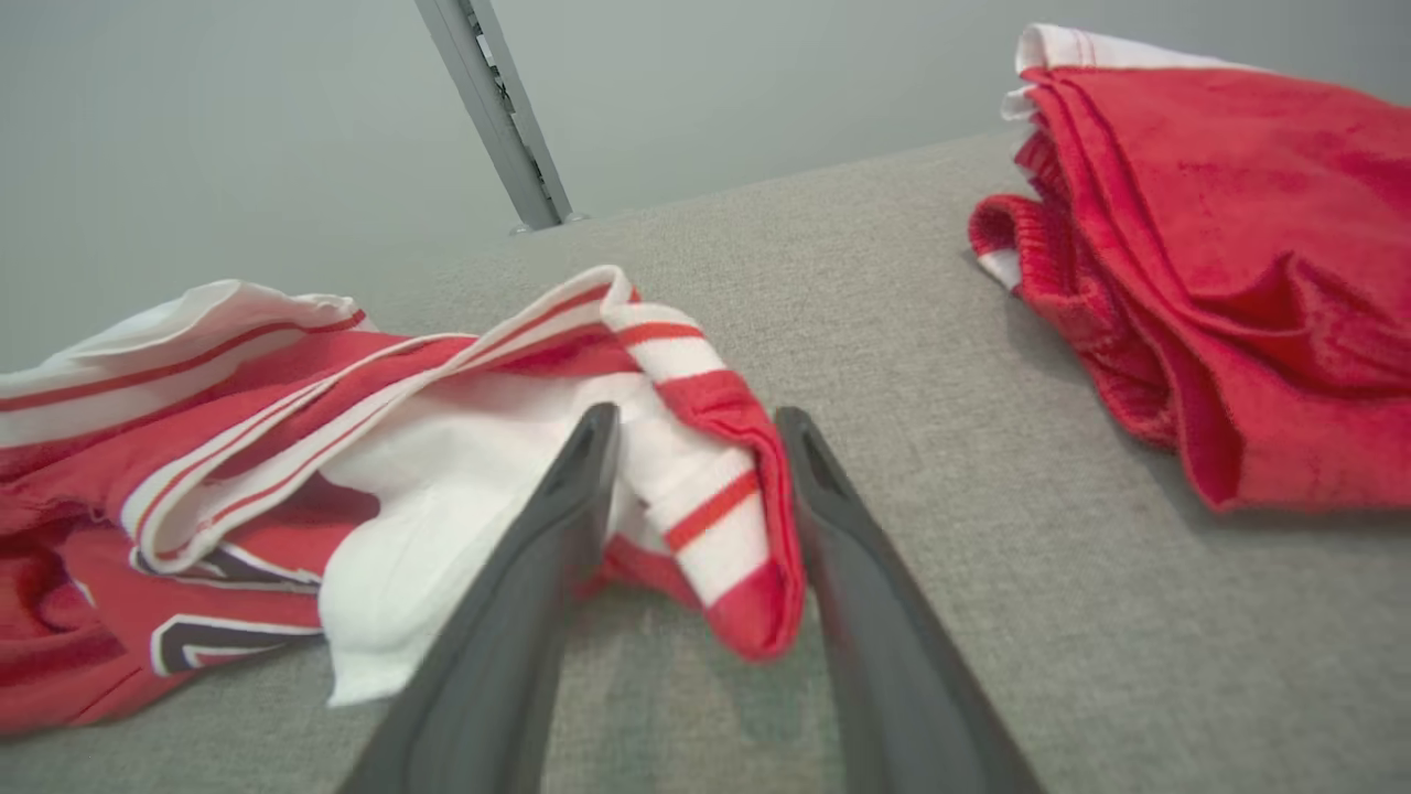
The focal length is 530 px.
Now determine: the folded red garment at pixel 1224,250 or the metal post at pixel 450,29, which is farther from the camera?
metal post
